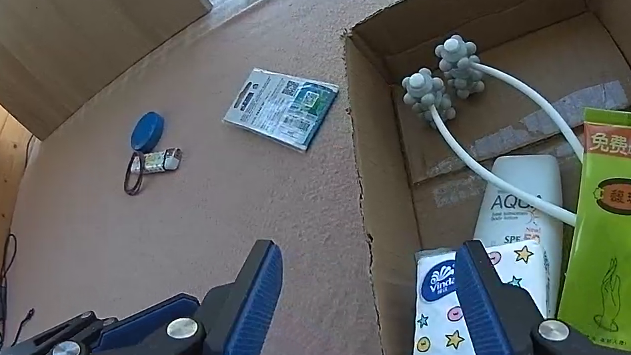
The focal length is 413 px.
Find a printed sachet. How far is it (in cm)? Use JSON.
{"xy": [281, 108], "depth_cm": 33.2}
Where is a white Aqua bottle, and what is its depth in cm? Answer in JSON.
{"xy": [518, 202], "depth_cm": 18.9}
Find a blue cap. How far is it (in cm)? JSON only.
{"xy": [147, 131], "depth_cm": 42.0}
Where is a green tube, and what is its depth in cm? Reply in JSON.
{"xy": [620, 233], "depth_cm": 14.8}
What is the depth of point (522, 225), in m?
0.181
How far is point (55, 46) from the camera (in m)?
0.517
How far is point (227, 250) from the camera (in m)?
0.301
